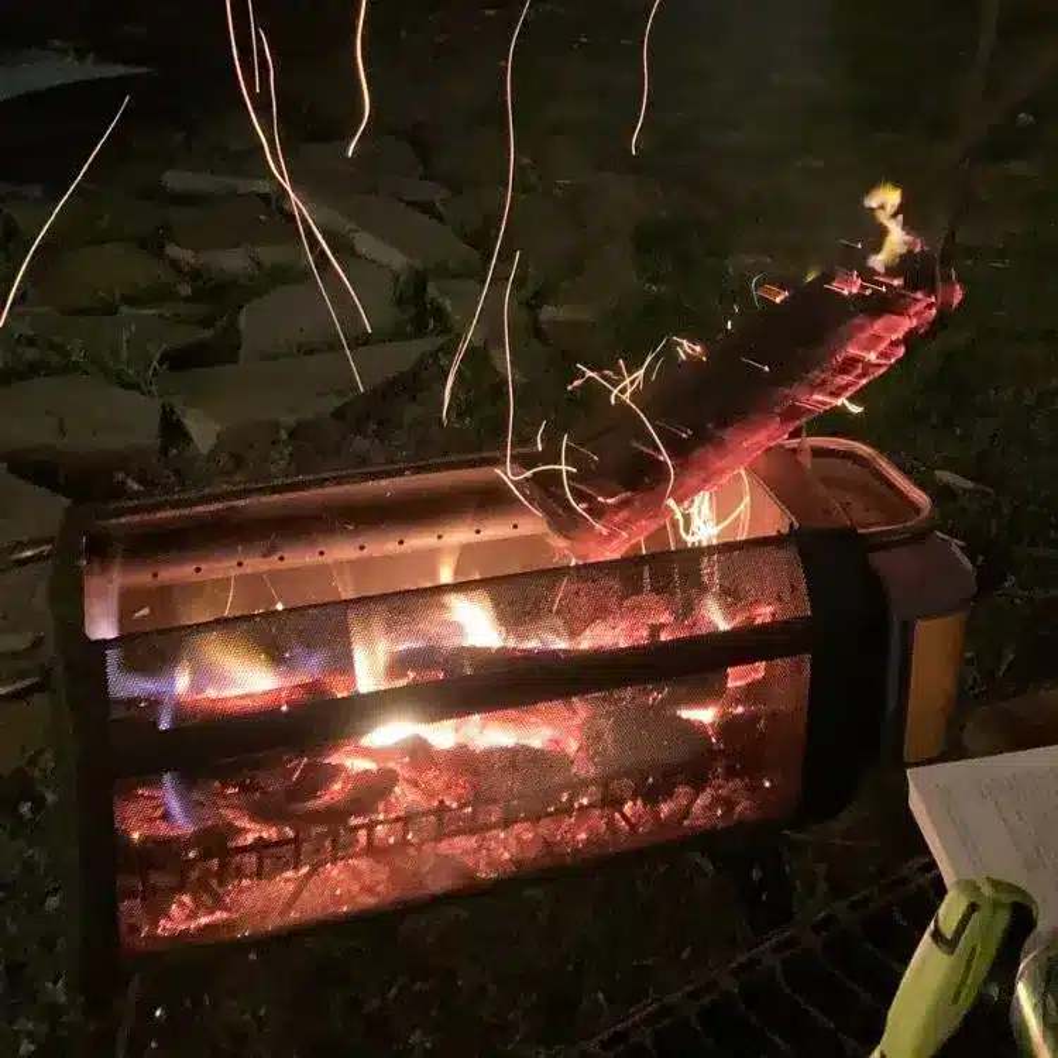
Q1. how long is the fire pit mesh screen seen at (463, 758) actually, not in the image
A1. Lengthwise, the fire pit mesh screen seen at (463, 758) comes in at around 1.6 ft.

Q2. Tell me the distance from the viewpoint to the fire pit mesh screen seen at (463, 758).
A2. From where the picture was taken, the fire pit mesh screen seen at (463, 758) is about 4.6 ft away.

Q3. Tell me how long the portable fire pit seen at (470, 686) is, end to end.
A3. At full length, the portable fire pit seen at (470, 686) measures close to 2.1 ft.

